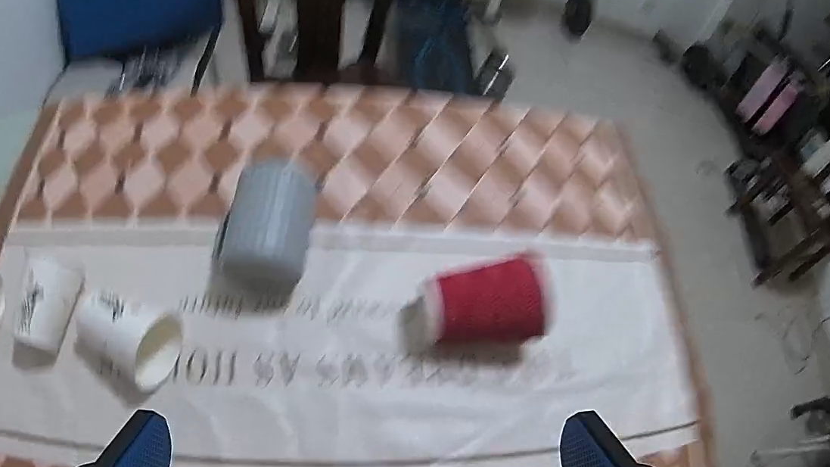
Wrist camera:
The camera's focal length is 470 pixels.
Query: If someone pokes the right side of the white paper cup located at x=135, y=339 from the camera's perspective, does it slide closer or farther with respect to the black disc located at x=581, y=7?
(1) farther (2) closer
Result: 1
Query: For someone behind the camera facing the same way, is the white paper cup on their left-hand side?
(1) yes (2) no
Result: 1
Query: If a depth map placed the grey mug at the distance where the black disc really is, would the mapped distance for the grey mug be too low or too high?
(1) too low (2) too high
Result: 2
Query: Sweeping a ruler's edge bottom-to-top across the picture, which object does it meet first, the black disc or the white paper cup?
(1) the white paper cup (2) the black disc
Result: 1
Query: Which way could the grey mug slide in the image and risk hitting the black disc, right or left?
(1) right (2) left
Result: 1
Query: Considering only the white paper cup and the black disc, is the white paper cup in the foreground or the background?
(1) the background (2) the foreground
Result: 2
